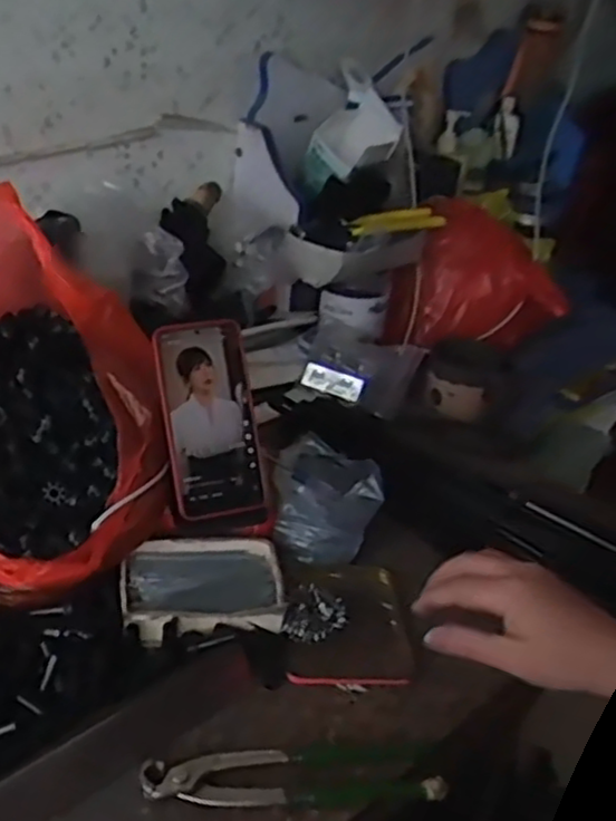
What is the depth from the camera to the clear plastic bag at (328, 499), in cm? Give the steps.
Edge pixels: (314, 434), (315, 564)
Real size parallel to the image plane: about 12.0 cm
Size in pixels = sqrt((315 - 314)^2 + (564 - 434)^2) = 130 px
Focal length: about 790 px
Depth = focal length * real size / size in pixels = 790 * 12.0 / 130 = 72.9 cm
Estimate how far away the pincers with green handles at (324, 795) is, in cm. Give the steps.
Edge pixels: (139, 776), (441, 776)
Real size parallel to the image plane: about 19.9 cm
Size in pixels = 441 - 139 = 302 px
Depth = focal length * real size / size in pixels = 790 * 19.9 / 302 = 52.1 cm
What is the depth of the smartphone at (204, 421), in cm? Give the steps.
Edge pixels: (198, 321), (227, 517)
Real size parallel to the image plane: about 16.8 cm
Size in pixels = sqrt((227 - 198)^2 + (517 - 321)^2) = 198 px
Depth = focal length * real size / size in pixels = 790 * 16.8 / 198 = 67.0 cm
